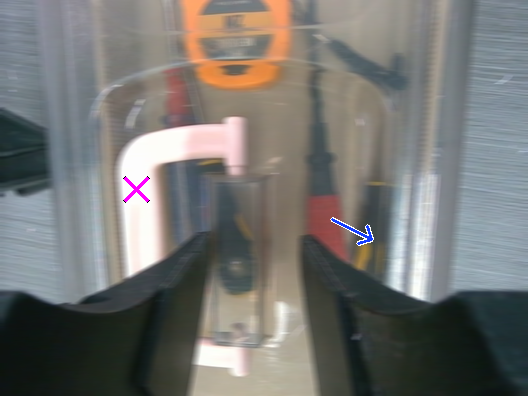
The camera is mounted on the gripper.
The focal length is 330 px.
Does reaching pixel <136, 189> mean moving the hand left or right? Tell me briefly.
Left, judging by the image.
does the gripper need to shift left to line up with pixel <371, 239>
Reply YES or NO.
NO
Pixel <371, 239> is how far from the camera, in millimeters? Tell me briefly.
Pixel <371, 239> sits about 196 mm away.
